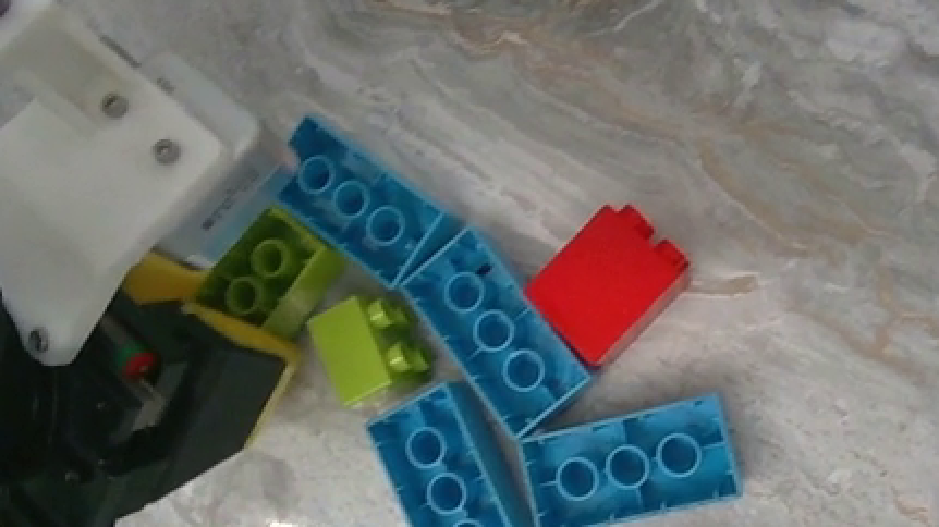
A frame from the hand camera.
Tell me if the red rectangular plastic brick located at (x=611, y=277) is wider than 0.9 inches.
A) Yes
B) No
A
Need depth of the light blue brick located at (x=515, y=360) from the camera.
A) 21 inches
B) 86 inches
C) 11 inches
D) 43 inches
C
Could you tell me how far apart the small blue brick located at (x=436, y=447) and the red rectangular plastic brick located at (x=611, y=277) really are?
A) 3 inches
B) 2 inches
A
